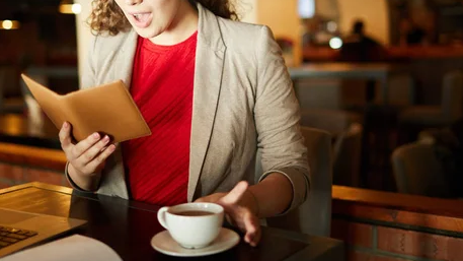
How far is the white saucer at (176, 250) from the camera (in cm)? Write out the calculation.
Edges: (150, 245), (240, 241)
Actual span ≈ 15.4 cm
Span in the image = √((240 - 150)² + (245 - 241)²) = 90 px
Focal length ≈ 600 px
Depth = focal length × actual span / span in the image = 600 × 15.4 / 90 = 102.7 cm
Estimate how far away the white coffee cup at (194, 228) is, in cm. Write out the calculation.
Edges: (157, 219), (224, 219)
Actual span ≈ 11.2 cm
Span in the image = 224 - 157 = 67 px
Depth = focal length × actual span / span in the image = 600 × 11.2 / 67 = 100.3 cm
